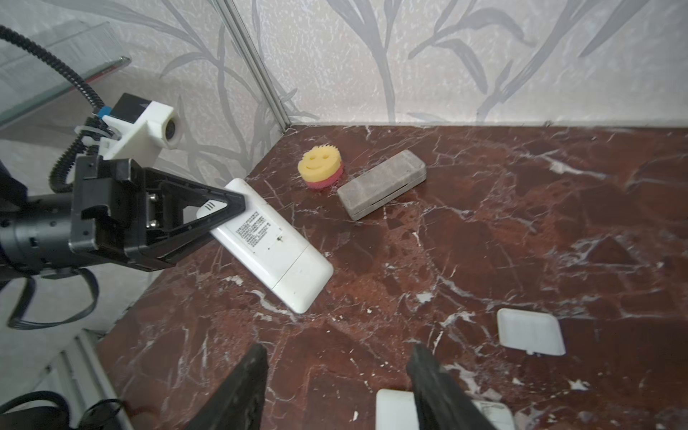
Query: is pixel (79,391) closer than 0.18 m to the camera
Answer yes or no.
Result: no
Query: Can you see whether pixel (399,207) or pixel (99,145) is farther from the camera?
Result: pixel (399,207)
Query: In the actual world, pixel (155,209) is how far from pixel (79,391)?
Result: 0.487 m
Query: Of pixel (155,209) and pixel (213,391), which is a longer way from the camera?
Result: pixel (213,391)
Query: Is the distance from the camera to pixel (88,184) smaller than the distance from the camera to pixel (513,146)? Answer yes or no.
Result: yes
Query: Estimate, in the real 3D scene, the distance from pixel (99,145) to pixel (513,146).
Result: 0.575 m
